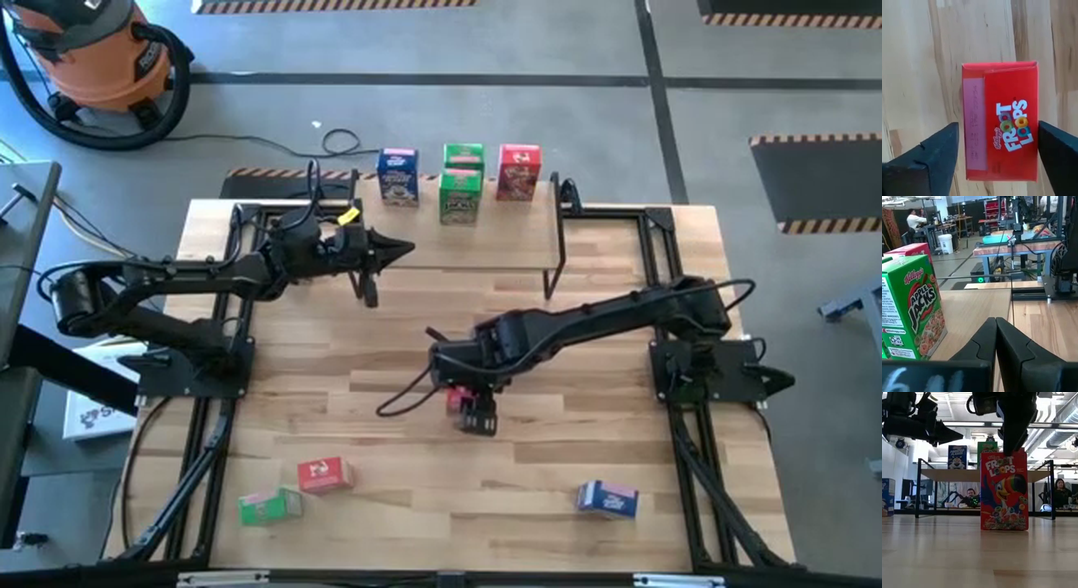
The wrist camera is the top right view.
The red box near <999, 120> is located 0.012 m from the end effector's fingertips.
